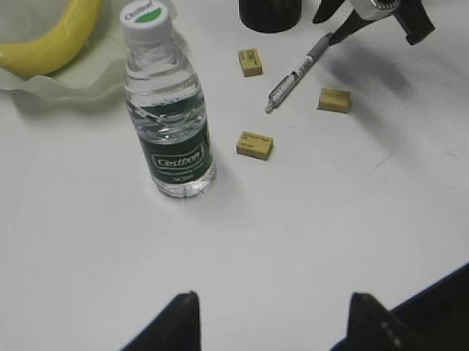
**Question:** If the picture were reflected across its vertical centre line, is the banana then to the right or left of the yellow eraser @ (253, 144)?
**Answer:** Right

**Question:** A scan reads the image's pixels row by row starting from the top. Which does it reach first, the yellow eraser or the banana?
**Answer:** The banana

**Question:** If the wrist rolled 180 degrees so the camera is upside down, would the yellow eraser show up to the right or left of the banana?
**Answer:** Left

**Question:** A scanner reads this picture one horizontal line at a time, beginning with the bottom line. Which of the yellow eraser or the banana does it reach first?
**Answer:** The yellow eraser

